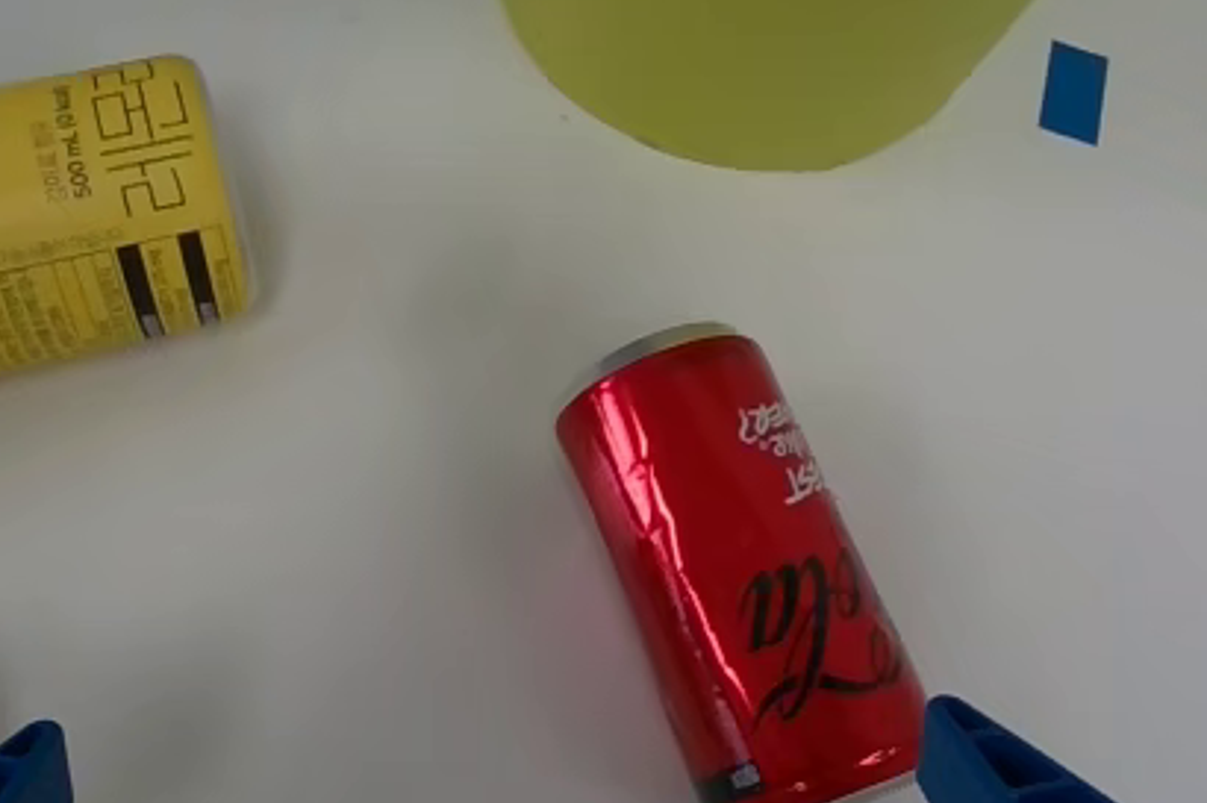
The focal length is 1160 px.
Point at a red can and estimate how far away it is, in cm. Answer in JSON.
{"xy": [743, 580], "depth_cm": 23.2}
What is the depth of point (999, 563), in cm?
29.4
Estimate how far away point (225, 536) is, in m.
0.277
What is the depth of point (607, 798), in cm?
26.1
